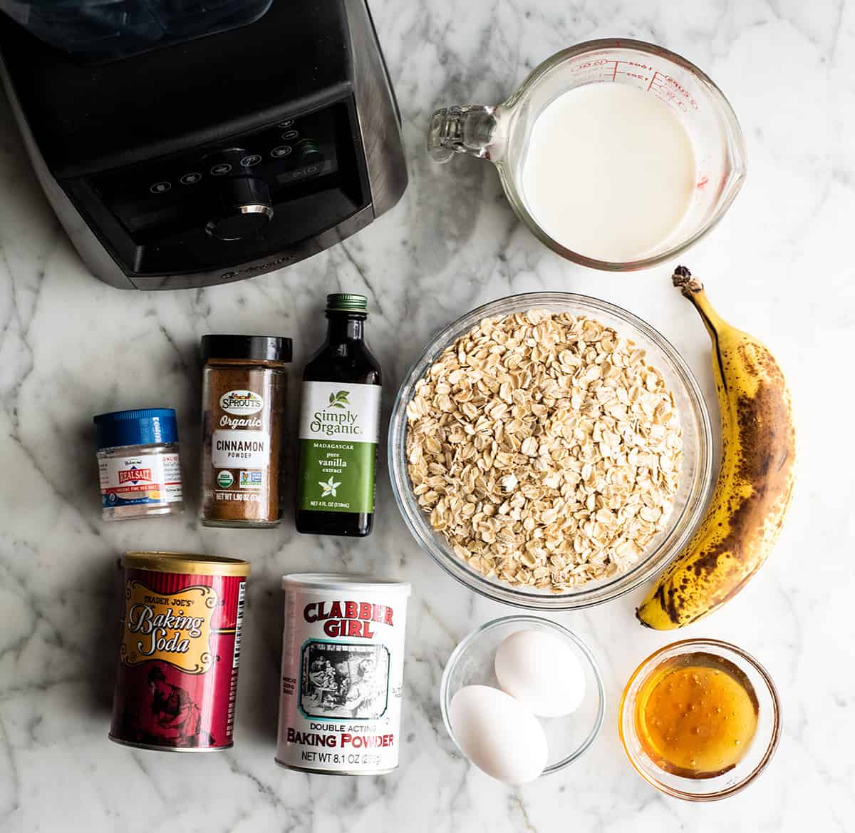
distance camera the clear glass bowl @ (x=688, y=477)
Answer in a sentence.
In this image, the depth of the clear glass bowl @ (x=688, y=477) is roughly 29.6 inches.
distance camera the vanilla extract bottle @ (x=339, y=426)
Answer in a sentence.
In this image, the depth of the vanilla extract bottle @ (x=339, y=426) is roughly 28.4 inches.
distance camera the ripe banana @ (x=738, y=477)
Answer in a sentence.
In this image, the depth of the ripe banana @ (x=738, y=477) is roughly 29.0 inches.
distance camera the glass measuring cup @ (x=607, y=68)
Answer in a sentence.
In this image, the depth of the glass measuring cup @ (x=607, y=68) is roughly 28.6 inches.
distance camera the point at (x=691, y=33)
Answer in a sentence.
In this image, the depth of the point at (x=691, y=33) is roughly 30.0 inches.
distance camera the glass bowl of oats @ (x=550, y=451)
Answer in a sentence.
In this image, the depth of the glass bowl of oats @ (x=550, y=451) is roughly 27.9 inches.
